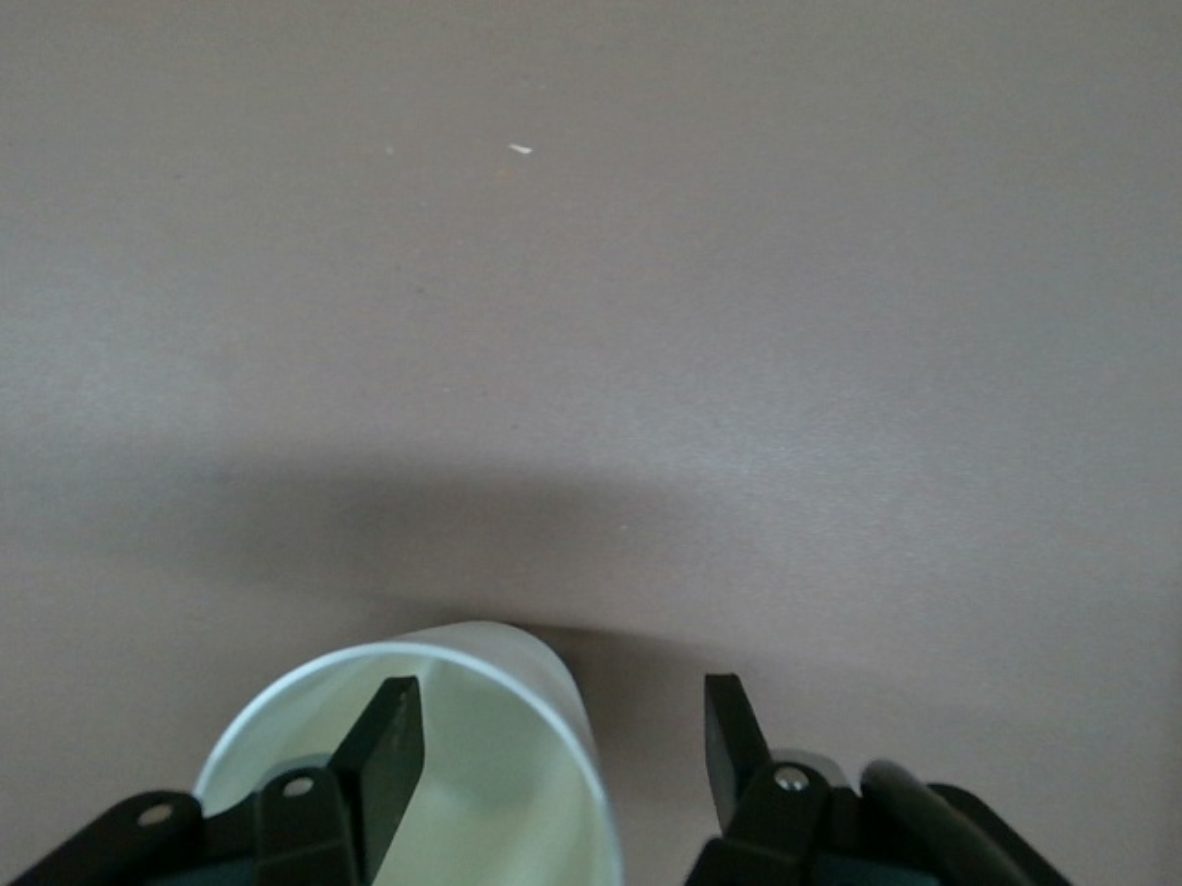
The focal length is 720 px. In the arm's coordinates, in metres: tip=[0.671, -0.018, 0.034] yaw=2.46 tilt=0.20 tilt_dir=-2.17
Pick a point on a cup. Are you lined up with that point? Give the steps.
Cup: at (481, 757)
Going straight down, the gripper lands at: (552, 691)
Gap right in the picture ≈ -0.022 m
Gap up in the picture ≈ -0.024 m
Picture right, in the arm's axes = (cos(yaw), sin(yaw)) = (cos(2.46), sin(2.46)) = (-0.777, 0.630)
Picture up, in the arm's axes = (-sin(yaw), cos(yaw)) = (-0.630, -0.777)
Move = gap right × picture right + gap up × picture up = -0.022 × (-0.777, 0.630) + (-0.024) × (-0.630, -0.777) = (0.032, 0.005) m
New position = tip + move = (0.671, -0.018) + (0.032, 0.005) = (0.703, -0.013) m
Length of the move = √(0.032² + 0.005²) = 0.032 m
Lined up (within 0.02 m)? 0.032 ≥ 0.02, so no
